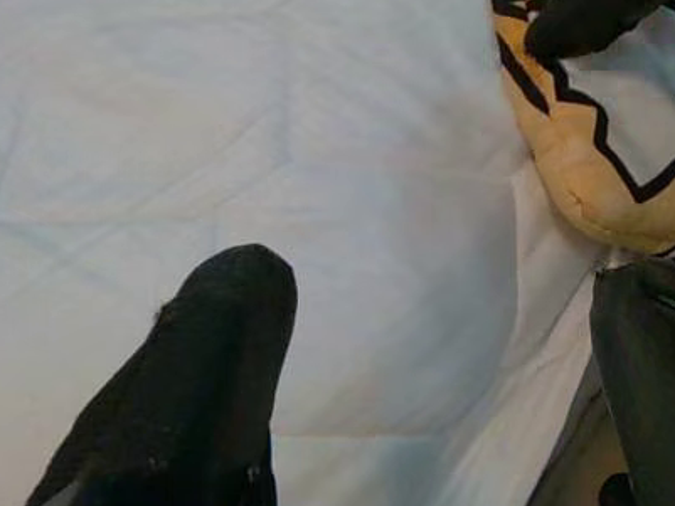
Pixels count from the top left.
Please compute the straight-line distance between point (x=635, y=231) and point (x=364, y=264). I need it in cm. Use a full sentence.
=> The estimated distance from point (x=364, y=264) to point (x=635, y=231) is 11.6 cm.
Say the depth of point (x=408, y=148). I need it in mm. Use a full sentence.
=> The estimated depth of point (x=408, y=148) from the camera is 284 mm.
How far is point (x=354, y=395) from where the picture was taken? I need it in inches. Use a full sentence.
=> The range from the camera to point (x=354, y=395) is 9.8 in.
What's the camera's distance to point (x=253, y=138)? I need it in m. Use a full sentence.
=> Along the camera's viewing axis, point (x=253, y=138) is 0.287 m out.
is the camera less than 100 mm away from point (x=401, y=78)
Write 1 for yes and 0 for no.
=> 0
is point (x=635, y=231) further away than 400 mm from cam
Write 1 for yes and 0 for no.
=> 0
